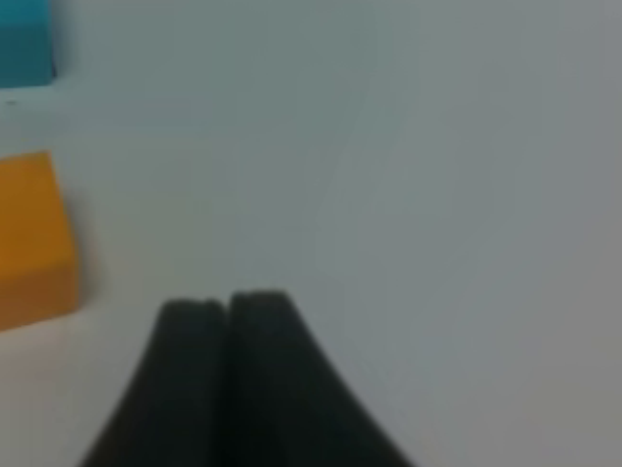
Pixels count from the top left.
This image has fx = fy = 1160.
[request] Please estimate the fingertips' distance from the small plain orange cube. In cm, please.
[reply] 24.1 centimeters
